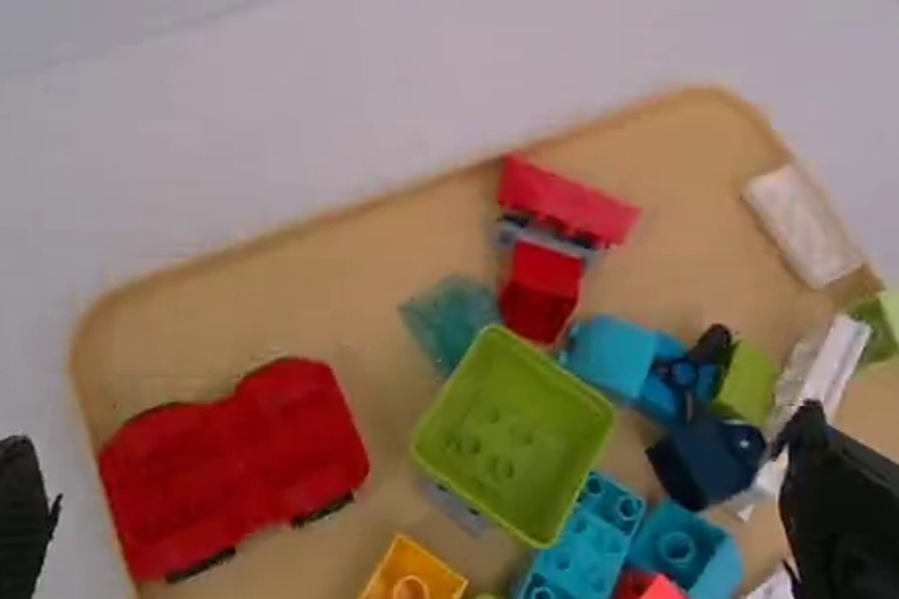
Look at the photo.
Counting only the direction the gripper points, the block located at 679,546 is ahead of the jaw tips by 14.8 centimeters.
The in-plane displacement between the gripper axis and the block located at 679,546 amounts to 10.8 centimeters right and 19.5 centimeters down.
